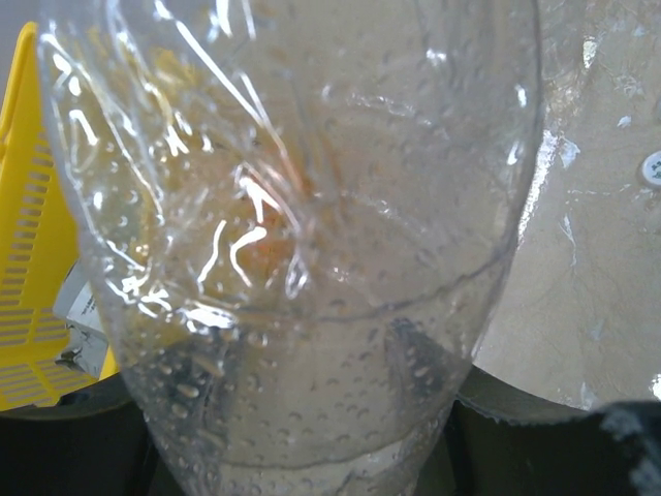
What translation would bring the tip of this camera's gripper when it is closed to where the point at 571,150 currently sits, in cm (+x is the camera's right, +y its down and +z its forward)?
(22.3, -11.7, 21.7)

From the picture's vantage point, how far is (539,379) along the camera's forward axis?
370 millimetres

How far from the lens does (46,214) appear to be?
0.512 metres

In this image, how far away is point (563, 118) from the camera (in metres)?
0.370

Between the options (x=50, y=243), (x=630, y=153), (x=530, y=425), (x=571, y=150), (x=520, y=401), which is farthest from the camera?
(x=50, y=243)

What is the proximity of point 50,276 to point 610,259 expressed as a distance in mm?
661

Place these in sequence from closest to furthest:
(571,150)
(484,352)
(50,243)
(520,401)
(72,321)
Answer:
(520,401), (571,150), (484,352), (72,321), (50,243)

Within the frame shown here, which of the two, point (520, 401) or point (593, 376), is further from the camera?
point (593, 376)

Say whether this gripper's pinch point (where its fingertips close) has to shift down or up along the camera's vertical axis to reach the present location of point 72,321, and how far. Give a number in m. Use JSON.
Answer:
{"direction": "down", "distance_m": 0.059}

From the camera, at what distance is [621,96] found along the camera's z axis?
1.138 ft

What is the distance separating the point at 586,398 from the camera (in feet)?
1.147

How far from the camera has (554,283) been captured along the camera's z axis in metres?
0.367

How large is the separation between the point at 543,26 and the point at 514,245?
8.33 inches

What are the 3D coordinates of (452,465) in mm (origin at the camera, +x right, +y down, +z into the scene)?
(20, 37, 70)

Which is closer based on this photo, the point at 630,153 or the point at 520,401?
the point at 520,401

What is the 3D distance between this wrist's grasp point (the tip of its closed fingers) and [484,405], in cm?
8.8

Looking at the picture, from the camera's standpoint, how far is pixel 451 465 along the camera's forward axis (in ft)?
0.228

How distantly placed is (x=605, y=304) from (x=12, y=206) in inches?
25.55

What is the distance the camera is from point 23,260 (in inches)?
20.22

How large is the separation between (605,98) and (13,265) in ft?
2.250

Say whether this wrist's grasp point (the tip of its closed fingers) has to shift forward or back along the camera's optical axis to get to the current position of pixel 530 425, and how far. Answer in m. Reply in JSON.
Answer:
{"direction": "back", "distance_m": 0.106}

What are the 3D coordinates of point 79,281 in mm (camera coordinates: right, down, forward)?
(-300, 35, 463)

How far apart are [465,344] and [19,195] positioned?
1.776 ft

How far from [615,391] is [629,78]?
269 millimetres

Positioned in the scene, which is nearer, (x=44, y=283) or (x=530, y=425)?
(x=530, y=425)

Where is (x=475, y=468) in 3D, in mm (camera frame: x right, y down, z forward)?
(21, 32, 60)

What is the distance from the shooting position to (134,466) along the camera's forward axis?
0.216 ft
